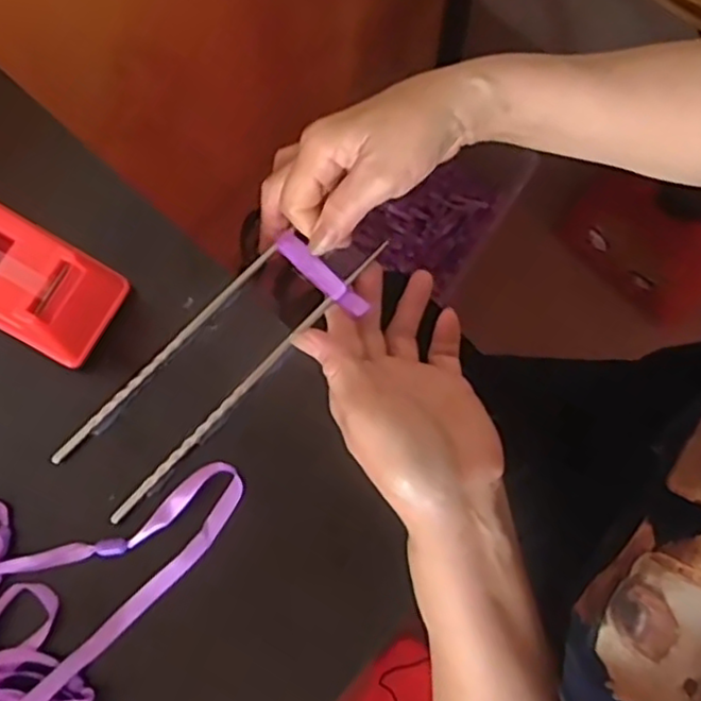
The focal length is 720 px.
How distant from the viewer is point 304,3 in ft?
2.979

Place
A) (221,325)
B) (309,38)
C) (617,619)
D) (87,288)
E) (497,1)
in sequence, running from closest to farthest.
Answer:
1. (617,619)
2. (87,288)
3. (221,325)
4. (309,38)
5. (497,1)

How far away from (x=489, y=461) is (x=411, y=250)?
840 millimetres

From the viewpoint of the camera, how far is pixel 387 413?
14.05 inches

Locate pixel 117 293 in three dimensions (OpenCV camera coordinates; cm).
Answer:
(-13.5, -3.3, 41.8)

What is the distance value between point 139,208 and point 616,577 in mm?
344

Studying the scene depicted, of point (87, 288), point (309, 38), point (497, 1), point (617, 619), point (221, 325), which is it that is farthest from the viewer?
point (497, 1)

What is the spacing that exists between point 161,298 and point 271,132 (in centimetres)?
60.8

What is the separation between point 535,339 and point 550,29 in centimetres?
66.6

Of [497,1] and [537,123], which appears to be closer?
[537,123]

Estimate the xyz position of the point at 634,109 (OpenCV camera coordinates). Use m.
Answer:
(0.153, -0.130, 0.388)

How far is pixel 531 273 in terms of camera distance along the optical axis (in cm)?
117.6

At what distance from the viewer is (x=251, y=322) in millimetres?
434

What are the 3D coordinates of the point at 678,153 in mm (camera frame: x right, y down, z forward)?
(187, -112, 410)

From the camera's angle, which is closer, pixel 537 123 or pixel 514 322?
pixel 537 123

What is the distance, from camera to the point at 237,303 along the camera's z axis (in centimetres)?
43.4

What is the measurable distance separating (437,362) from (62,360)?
21.6cm

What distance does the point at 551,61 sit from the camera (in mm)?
392

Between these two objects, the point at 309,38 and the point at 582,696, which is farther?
the point at 309,38

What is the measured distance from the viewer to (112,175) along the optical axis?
1.497 feet

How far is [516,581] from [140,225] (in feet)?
0.989

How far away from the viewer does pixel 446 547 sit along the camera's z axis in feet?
1.166

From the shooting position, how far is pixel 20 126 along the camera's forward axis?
47.1cm
